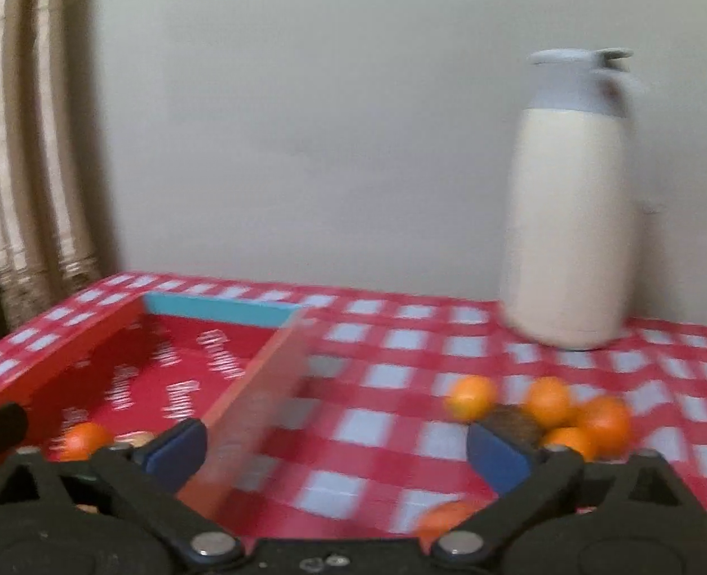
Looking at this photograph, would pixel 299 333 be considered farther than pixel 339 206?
No

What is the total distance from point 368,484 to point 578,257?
24.4 cm

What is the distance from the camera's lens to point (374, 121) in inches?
18.46

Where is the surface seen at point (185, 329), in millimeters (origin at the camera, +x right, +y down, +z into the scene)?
(-152, 36, 357)

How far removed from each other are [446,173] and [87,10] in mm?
683

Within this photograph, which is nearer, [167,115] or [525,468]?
[525,468]

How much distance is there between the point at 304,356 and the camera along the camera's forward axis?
0.319m

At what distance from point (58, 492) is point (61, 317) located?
1.667 feet

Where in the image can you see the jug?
(569, 211)

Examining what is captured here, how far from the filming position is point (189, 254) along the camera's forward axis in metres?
0.620

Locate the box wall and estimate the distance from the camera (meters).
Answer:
(259,392), 0.245 meters

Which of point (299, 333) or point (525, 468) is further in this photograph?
point (299, 333)

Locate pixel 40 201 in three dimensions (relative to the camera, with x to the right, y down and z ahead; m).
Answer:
(-0.527, -0.160, 0.561)

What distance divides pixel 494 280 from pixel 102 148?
65.3cm

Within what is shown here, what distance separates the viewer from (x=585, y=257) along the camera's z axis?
312 millimetres

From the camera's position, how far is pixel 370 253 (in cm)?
52.9

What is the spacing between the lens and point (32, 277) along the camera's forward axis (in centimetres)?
56.0

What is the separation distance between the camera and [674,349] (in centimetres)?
32.8

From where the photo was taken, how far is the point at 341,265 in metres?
0.547
